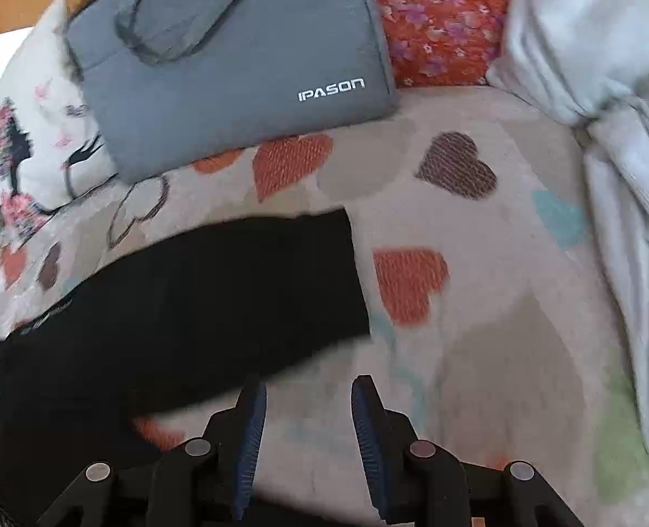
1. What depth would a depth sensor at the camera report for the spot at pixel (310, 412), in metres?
Around 0.201 m.
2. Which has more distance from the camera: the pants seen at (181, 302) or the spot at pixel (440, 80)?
The spot at pixel (440, 80).
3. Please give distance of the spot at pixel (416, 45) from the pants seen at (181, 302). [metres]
Around 0.411 m.
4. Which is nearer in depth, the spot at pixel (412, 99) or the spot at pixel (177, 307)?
The spot at pixel (177, 307).
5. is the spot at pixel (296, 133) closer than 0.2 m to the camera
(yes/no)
No.
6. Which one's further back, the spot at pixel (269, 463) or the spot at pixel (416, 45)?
The spot at pixel (416, 45).
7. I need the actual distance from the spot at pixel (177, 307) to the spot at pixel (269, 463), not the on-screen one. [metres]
Around 0.150 m.
